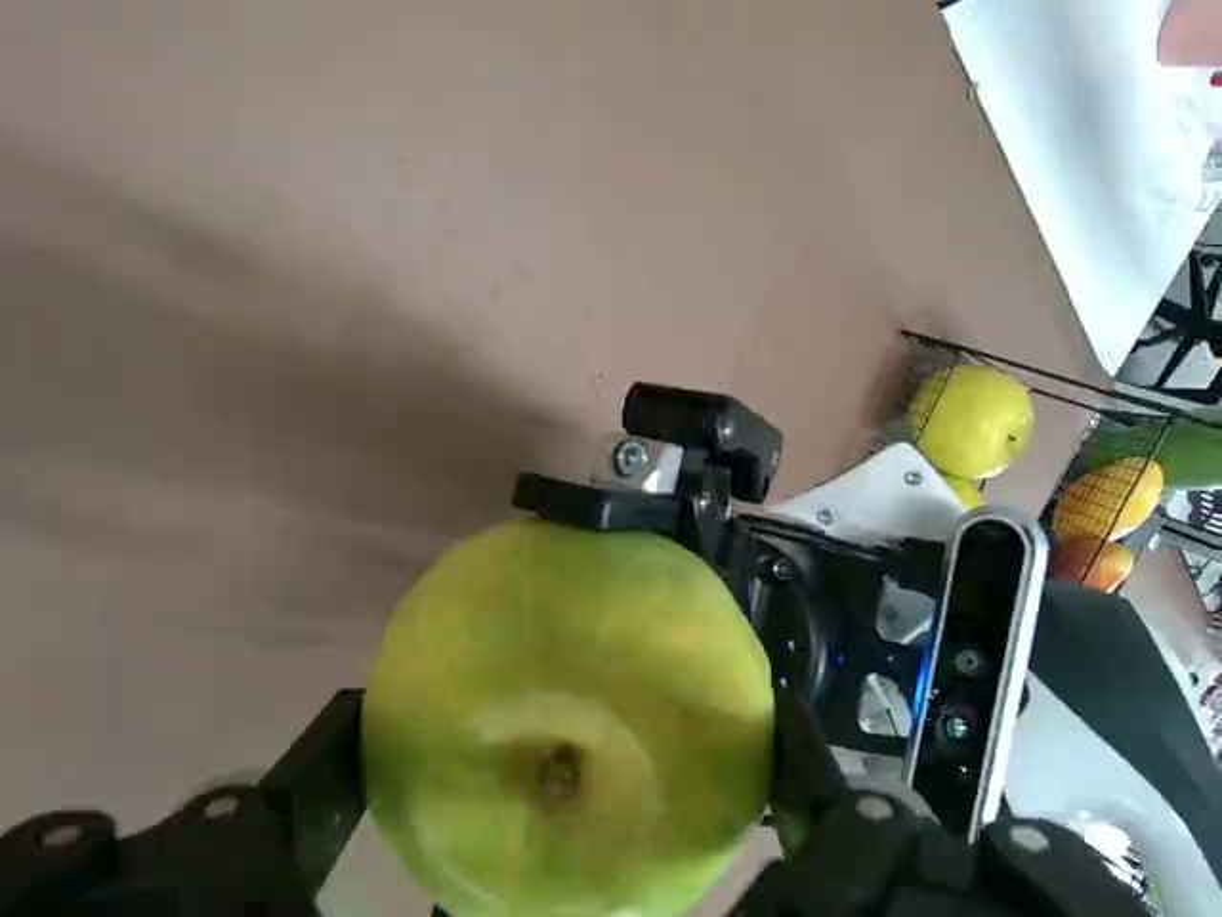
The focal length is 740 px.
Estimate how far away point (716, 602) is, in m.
0.135
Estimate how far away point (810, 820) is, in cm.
10.8
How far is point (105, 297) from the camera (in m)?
0.335
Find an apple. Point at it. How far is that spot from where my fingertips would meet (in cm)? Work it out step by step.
Where the fingertips would meet: at (575, 709), depth ≈ 15.6 cm
Apple: at (566, 719), depth ≈ 12.2 cm
Ahead = object depth - fingertip depth = 12.2 - 15.6 = -3.4 cm
Right of the fingertips ≈ 0.0 cm
Down from the fingertips ≈ -0.9 cm
Distance = √(ahead² + right² + down²) = √((-3.4)² + 0.0² + (-0.9)²) = 3.5 cm
